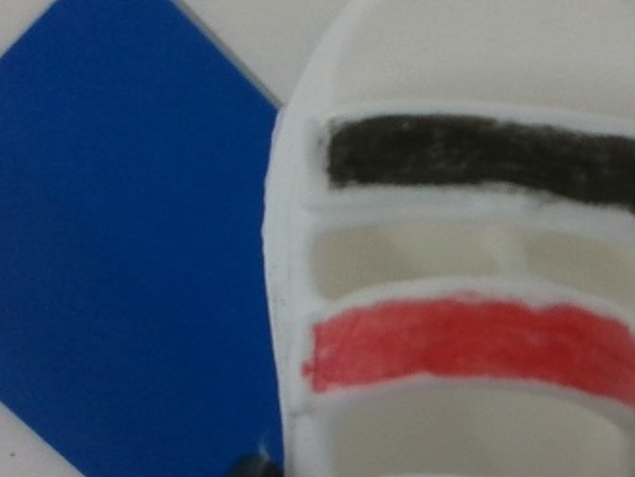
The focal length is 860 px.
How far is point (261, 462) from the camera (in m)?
0.115
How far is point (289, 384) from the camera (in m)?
0.092
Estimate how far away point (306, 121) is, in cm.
9.2
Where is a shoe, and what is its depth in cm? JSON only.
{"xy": [482, 232], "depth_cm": 8.9}
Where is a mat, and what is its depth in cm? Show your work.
Location: (85, 271)
Endpoints: (1, 401), (271, 124)
Size in pixels = √((271 - 1)² + (401 - 124)²) = 387 px
Actual size ≈ 9.6 cm
Depth = focal length · actual size / size in pixels = 860 · 9.6 / 387 = 21.3 cm
